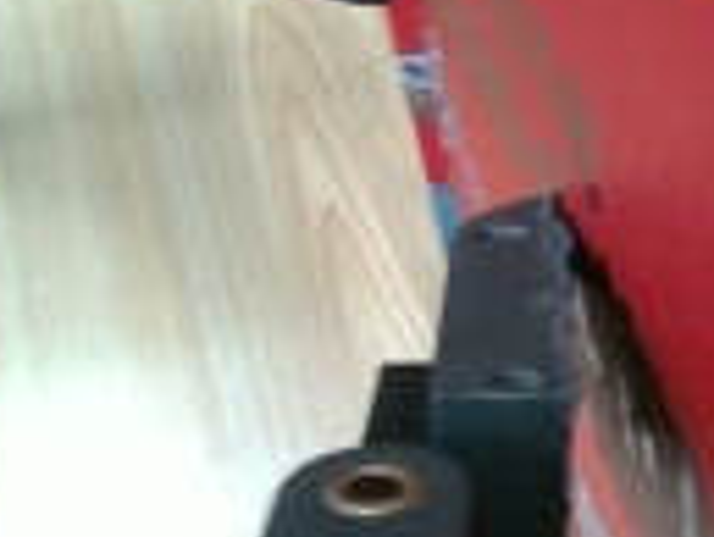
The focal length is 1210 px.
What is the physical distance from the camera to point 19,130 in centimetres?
42.4

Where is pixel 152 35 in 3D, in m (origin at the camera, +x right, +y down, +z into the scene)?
(-0.067, -0.079, 0.418)

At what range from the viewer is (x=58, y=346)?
37.3cm

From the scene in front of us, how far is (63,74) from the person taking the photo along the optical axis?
0.43 metres

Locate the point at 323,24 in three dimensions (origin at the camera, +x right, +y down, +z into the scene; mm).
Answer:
(-9, -77, 386)

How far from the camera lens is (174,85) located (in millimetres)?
402

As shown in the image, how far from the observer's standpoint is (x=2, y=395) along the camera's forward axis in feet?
1.23

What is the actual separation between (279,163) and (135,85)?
2.81 inches

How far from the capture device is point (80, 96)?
419 mm

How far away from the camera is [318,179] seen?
358 mm

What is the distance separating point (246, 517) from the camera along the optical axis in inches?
12.55

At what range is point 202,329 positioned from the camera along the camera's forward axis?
0.35m

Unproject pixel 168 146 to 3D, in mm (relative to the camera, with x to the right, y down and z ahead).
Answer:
(-57, -39, 391)
